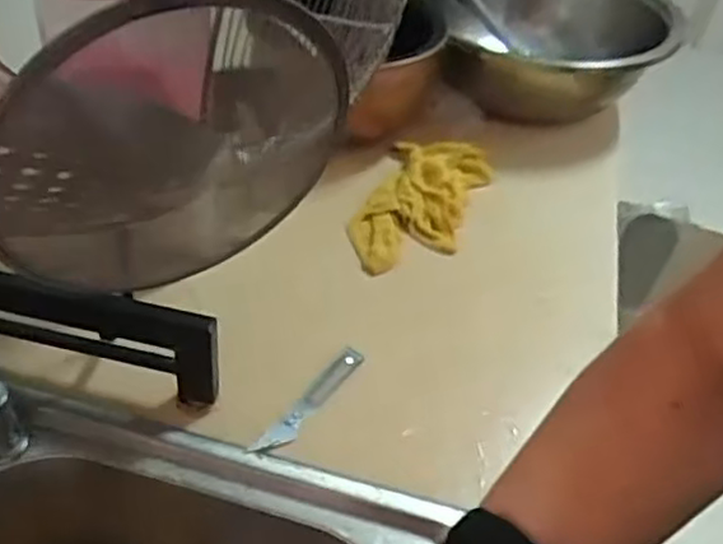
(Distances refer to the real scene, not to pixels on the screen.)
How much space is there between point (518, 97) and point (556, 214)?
166mm

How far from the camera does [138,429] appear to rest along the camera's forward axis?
56.2 centimetres

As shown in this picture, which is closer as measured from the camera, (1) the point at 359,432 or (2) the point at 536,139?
(1) the point at 359,432

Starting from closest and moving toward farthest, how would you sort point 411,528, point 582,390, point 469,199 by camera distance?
point 582,390, point 411,528, point 469,199

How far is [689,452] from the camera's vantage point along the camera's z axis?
0.37 metres

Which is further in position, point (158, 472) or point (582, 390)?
point (158, 472)

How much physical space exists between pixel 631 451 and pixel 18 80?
0.30 meters

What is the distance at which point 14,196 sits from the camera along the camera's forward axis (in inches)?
9.80

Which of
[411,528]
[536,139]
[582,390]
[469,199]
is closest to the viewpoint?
[582,390]

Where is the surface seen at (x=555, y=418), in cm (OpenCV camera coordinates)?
(9.4, 7.4, 39.6)

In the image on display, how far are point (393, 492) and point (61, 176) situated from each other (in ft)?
1.22

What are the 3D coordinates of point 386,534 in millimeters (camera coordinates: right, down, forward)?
(16, 183, 528)

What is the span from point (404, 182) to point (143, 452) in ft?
1.29

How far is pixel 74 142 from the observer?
0.812 ft

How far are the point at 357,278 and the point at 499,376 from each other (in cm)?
15.5

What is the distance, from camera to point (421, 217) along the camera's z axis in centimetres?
78.2

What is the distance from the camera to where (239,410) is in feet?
2.10

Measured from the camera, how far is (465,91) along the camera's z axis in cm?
90.9

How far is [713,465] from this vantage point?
37.4 centimetres

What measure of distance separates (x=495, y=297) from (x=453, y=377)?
4.72 inches

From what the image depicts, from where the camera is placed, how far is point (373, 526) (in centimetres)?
53.1

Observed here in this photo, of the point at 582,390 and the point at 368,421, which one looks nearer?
the point at 582,390

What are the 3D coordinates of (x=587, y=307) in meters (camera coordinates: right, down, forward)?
(0.204, 0.037, 0.757)
